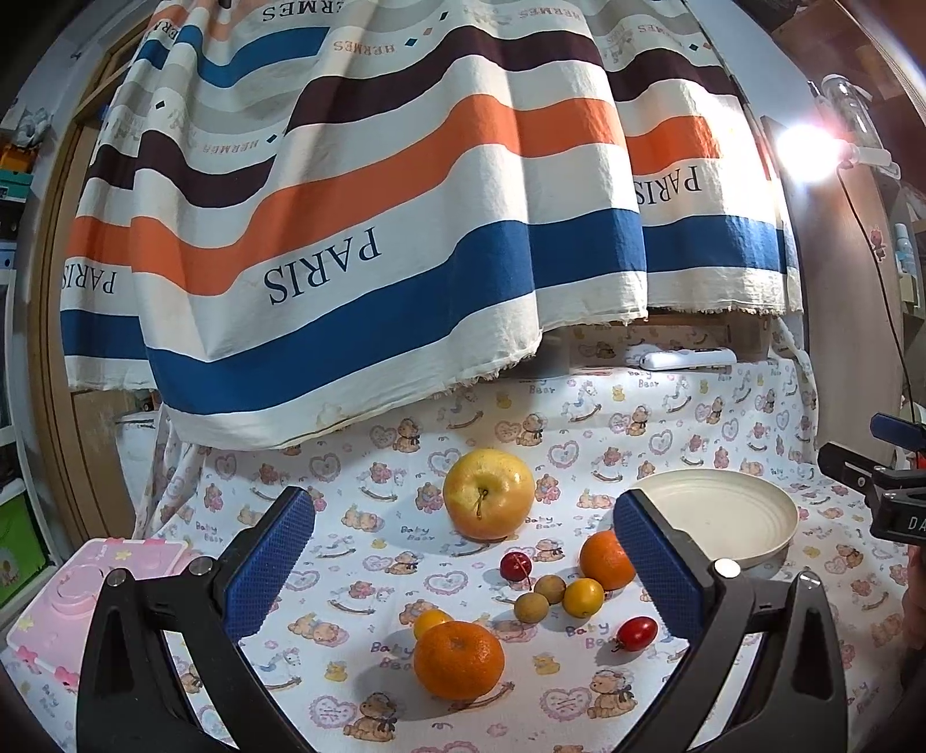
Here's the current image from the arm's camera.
Side to side, the width of the yellow apple is about 0.084 m.
Measured in 3D, the distance from the bear-print cloth at column 384, row 558 to the mandarin at column 458, row 660 is 0.178 m.
From the lens, the mandarin at column 458, row 660 is about 0.143 m away.
